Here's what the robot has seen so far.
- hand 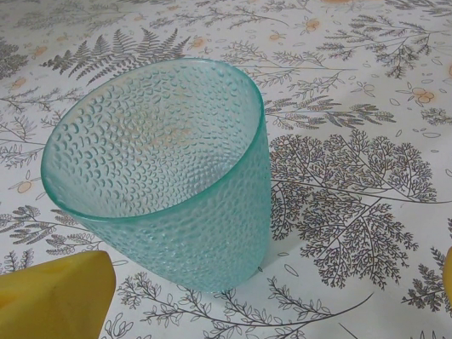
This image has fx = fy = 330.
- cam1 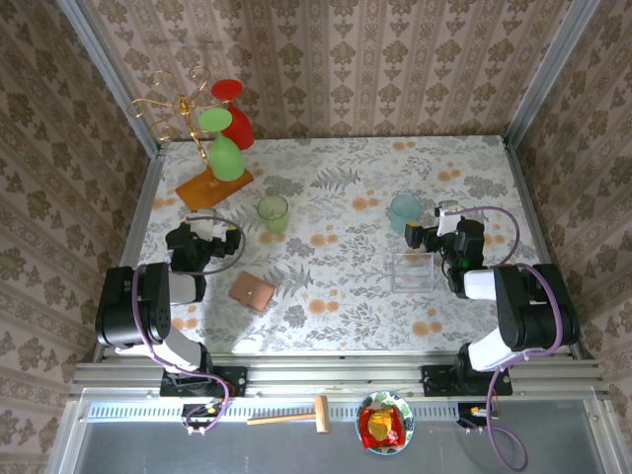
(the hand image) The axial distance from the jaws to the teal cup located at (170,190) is 3.2 inches.
